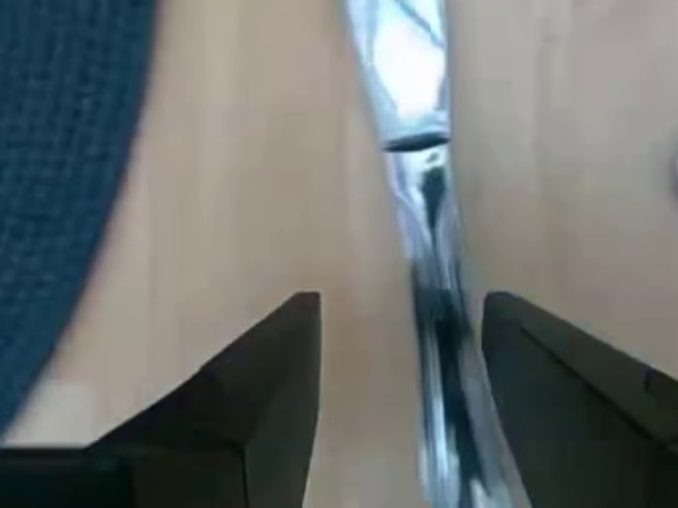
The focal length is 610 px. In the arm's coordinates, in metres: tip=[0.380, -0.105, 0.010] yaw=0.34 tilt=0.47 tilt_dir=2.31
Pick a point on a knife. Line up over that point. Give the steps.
Knife: pixel (397, 112)
Spot straight below the gripper: (409, 308)
Error right in the picture ≈ -0.002 m
Error up in the picture ≈ 0.038 m
Picture right, in the arm's axes = (cos(yaw), sin(yaw)) = (cos(0.34), sin(0.34)) = (0.943, 0.333)
Picture up, in the arm's axes = (-sin(yaw), cos(yaw)) = (-0.333, 0.943)
Move = error right × picture right + error up × picture up = -0.002 × (0.943, 0.333) + 0.038 × (-0.333, 0.943) = (-0.015, 0.035) m
Goal = tip + move = (0.380, -0.105) + (-0.015, 0.035) = (0.365, -0.070) m
Length of the move = √((-0.015)² + 0.035²) = 0.038 m
Lined up to begin with (within 0.02 m)? 0.038 ≥ 0.02, so no
